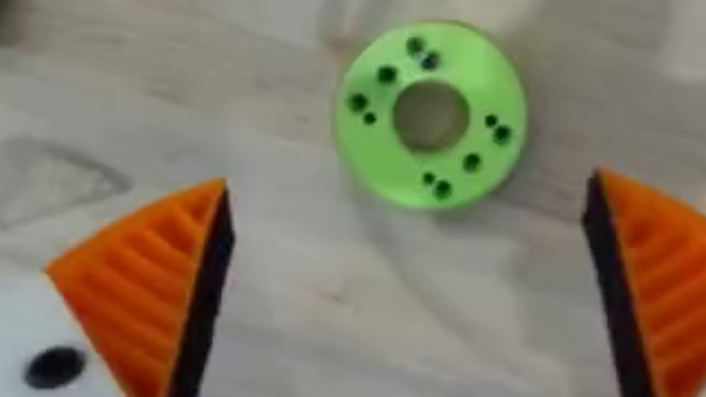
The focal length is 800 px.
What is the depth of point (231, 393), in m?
0.437
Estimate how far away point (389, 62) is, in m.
0.371
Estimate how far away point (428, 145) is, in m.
0.396
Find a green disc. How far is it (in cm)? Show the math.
Position in the image: (430, 115)
Opposite edges: (334, 116), (525, 116)
Span in pixels = 525 − 334 = 191 px
Physical span ≈ 8.9 cm
Distance from the camera = focal length × physical span ÷ span in pixels = 800 × 8.9 ÷ 191 = 37.3 cm
